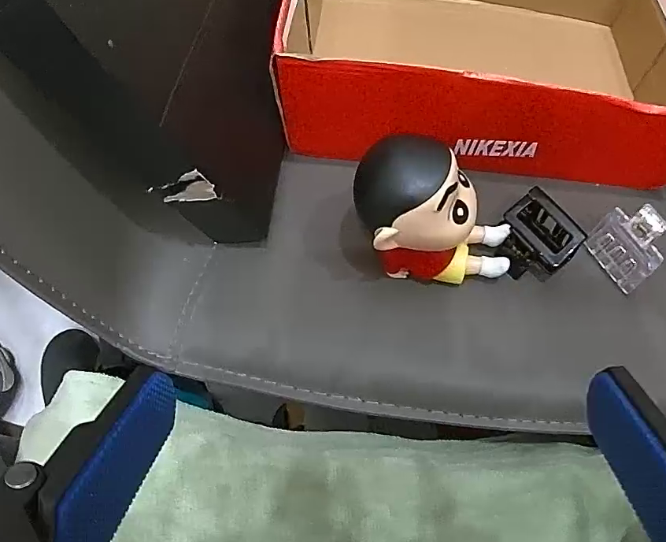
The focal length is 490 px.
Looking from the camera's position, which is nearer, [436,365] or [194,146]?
[194,146]

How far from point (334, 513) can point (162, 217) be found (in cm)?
19.4

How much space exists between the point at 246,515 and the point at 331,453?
0.059 meters

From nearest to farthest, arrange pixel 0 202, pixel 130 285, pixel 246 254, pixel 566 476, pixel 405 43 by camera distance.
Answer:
pixel 0 202, pixel 566 476, pixel 130 285, pixel 246 254, pixel 405 43

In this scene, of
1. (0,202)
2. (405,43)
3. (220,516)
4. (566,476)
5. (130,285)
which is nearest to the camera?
(0,202)

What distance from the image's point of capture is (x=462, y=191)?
26.0 cm

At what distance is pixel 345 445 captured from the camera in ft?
0.870

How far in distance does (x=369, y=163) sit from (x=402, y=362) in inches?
4.71

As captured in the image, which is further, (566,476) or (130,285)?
(130,285)

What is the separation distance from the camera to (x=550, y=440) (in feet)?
0.881

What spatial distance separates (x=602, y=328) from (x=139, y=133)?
11.94 inches

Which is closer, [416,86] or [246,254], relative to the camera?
[416,86]

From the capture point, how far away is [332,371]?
0.934 ft

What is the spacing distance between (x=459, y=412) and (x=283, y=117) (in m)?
0.219

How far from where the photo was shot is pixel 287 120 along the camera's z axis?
1.013 feet

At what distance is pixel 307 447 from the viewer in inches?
10.05

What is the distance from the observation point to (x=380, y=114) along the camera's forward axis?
0.293 metres

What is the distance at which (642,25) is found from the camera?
0.338 meters

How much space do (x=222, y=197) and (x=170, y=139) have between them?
0.051m

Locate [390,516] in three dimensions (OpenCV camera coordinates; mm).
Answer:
(26, 124, 220)

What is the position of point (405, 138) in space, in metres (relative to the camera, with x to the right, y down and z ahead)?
(0.038, -0.071, 0.252)

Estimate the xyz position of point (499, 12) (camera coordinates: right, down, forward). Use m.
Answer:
(0.160, -0.254, 0.407)

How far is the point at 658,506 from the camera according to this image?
0.221ft
